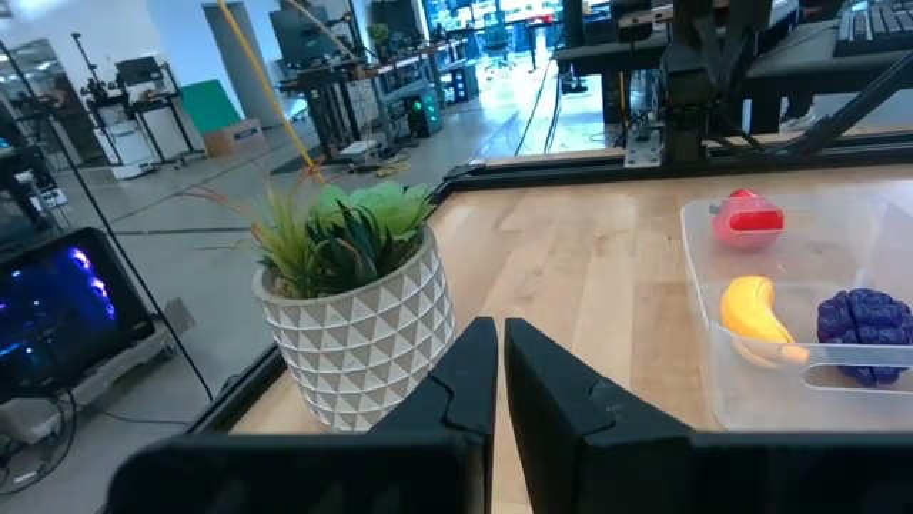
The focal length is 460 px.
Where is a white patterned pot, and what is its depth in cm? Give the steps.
Location: (363, 340)
Edges: (285, 357), (452, 314)
Size in the image = sqrt((452 - 285)^2 + (357 - 314)^2) = 172 px
Physical size: about 12.1 cm
Distance = focal length * physical size / size in the image = 460 * 12.1 / 172 = 32.4 cm
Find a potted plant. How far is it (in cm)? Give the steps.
Location: (350, 280)
Edges: (268, 318), (445, 282)
Size in the image = sqrt((445 - 268)^2 + (318 - 282)^2) = 181 px
Physical size: about 12.1 cm
Distance = focal length * physical size / size in the image = 460 * 12.1 / 181 = 30.8 cm
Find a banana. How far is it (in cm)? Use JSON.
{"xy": [746, 306], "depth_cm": 34.1}
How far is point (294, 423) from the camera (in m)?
0.377
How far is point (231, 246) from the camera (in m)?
2.902
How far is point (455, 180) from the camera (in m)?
0.813
